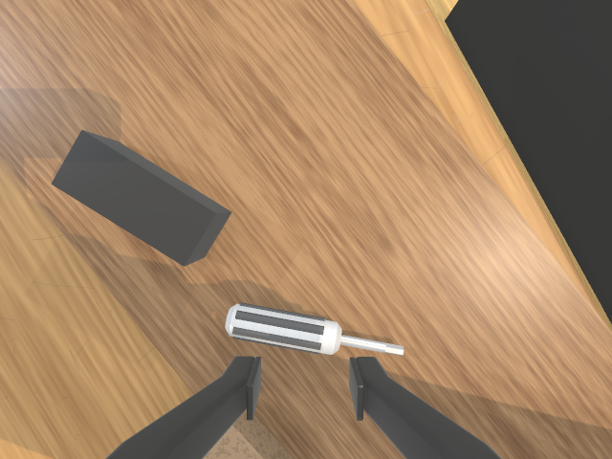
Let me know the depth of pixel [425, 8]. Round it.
22 cm
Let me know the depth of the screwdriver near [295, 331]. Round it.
21 cm
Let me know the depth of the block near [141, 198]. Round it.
19 cm
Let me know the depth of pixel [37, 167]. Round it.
23 cm
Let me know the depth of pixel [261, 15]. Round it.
22 cm
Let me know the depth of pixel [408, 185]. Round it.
22 cm
